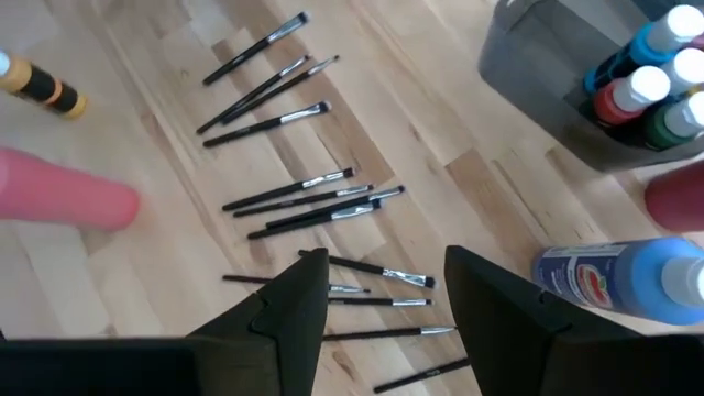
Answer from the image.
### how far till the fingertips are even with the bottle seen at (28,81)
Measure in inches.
About 9.4 inches.

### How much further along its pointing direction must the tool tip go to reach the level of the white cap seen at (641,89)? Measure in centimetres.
About 17.0 centimetres.

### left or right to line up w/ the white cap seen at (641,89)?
Right.

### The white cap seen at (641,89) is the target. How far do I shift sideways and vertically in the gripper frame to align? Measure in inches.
Right by 7.6 inches, up by 1.6 inches.

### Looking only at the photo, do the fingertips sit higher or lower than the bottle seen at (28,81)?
Lower.

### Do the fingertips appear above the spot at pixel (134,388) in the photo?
Yes.

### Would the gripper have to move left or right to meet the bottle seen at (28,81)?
Left.

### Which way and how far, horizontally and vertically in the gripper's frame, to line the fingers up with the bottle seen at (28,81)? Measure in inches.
Left by 12.3 inches, up by 1.7 inches.

